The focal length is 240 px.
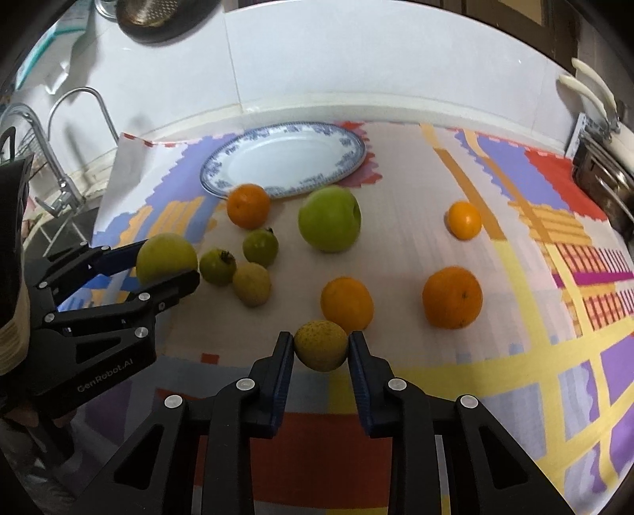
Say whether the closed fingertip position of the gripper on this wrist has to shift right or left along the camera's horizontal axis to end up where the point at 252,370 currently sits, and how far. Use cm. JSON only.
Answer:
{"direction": "left", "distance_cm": 2.8}

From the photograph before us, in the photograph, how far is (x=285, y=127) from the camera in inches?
13.63

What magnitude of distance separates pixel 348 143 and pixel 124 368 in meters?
0.329

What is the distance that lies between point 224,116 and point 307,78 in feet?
0.524

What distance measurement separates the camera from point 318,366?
10.7 cm

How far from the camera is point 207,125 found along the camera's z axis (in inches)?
13.87

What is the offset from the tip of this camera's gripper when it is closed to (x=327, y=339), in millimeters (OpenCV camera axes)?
(2, -7, -23)

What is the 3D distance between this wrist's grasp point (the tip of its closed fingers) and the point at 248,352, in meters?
0.054

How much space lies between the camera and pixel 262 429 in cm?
6.3

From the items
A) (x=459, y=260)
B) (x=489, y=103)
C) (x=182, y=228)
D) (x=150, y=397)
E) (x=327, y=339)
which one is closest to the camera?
(x=327, y=339)

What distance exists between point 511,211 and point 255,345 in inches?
11.90

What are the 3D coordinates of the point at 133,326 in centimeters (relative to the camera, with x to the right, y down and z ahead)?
(-9.3, 2.7, 9.3)

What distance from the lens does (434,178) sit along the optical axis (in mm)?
256

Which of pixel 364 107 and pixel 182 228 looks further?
pixel 364 107

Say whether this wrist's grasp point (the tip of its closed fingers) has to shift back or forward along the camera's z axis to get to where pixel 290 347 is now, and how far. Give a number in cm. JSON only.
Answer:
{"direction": "back", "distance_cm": 2.2}

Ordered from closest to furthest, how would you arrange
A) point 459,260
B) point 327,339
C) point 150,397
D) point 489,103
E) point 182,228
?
point 327,339 < point 150,397 < point 459,260 < point 182,228 < point 489,103

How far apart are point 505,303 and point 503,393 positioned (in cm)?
7.3

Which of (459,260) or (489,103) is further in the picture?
(489,103)

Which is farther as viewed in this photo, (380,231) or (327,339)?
(380,231)

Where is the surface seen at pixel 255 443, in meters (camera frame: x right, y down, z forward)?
(-0.038, 0.099, 0.113)

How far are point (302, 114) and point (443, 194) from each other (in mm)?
268

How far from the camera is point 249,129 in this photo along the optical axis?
364 millimetres

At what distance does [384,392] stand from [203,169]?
0.328 metres

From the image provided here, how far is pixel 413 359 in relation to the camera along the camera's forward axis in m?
0.139

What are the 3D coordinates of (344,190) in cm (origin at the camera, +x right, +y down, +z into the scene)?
(1.7, -6.1, 17.2)

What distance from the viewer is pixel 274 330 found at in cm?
15.7

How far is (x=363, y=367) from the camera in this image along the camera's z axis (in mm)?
88
